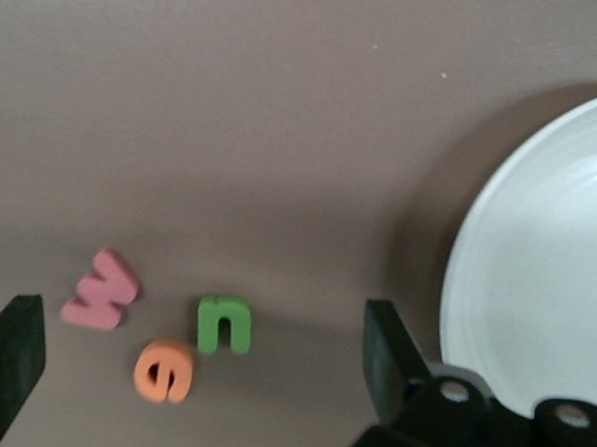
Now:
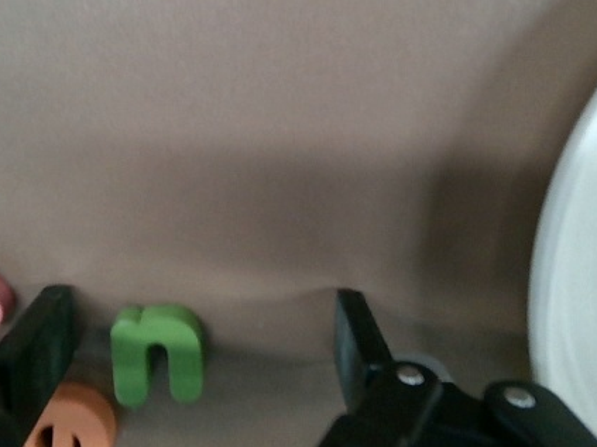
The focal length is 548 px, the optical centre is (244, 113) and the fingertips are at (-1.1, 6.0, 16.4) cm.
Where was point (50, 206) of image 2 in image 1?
[166, 231]
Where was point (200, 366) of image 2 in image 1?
[250, 331]
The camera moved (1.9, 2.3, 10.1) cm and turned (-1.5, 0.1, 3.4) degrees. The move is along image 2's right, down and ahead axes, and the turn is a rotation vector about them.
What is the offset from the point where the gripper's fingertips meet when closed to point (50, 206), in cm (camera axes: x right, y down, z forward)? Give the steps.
In image 1: (166, 231)
Lens distortion: small
Without the rotation = (166, 231) rotated by (1.5, -0.1, -3.4) degrees = (172, 221)
Disparity in x = 172 - 50 = 122 px
Pixels from centre = 172 - 244 = -72 px
Depth = (focal length · move right - pixels from centre · move ahead) / disparity = (548 · 1.9 - (-72) · 10.1) / 122 = (1041.2 - (-727.2)) / 122 = 1768.4 / 122 = 14.5 cm
Right of the camera = (x - centre x) · depth / focal length = (50 - 244) · 14.5 / 548 = -5.1 cm
Down from the camera = (y - centre y) · depth / focal length = (206 - 113) · 14.5 / 548 = 2.5 cm
From the fingertips = (right, down, depth) - fingertips = (-5.1, 2.5, 14.5) - (-1.1, 6.0, 16.4) = (-4.0, -3.5, -1.9) cm
Between the fingers? no
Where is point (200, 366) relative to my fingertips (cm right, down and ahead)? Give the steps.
In image 1: (250, 331)
Lens distortion: small
Without the rotation = (250, 331) rotated by (1.5, -0.1, -3.4) degrees = (261, 314)
Disparity in x = 261 - 200 = 61 px
Pixels from centre = 261 - 244 = 17 px
Depth = (focal length · move right - pixels from centre · move ahead) / disparity = (548 · 1.9 - 17 · 10.1) / 61 = (1041.2 - 171.7) / 61 = 869.5 / 61 = 14.3 cm
Right of the camera = (x - centre x) · depth / focal length = (200 - 244) · 14.3 / 548 = -1.1 cm
Down from the camera = (y - centre y) · depth / focal length = (366 - 113) · 14.3 / 548 = 6.6 cm
From the fingertips = (right, down, depth) - fingertips = (-1.1, 6.6, 14.3) - (-1.1, 6.0, 16.4) = (0.0, 0.6, -2.1) cm
Between the fingers? yes
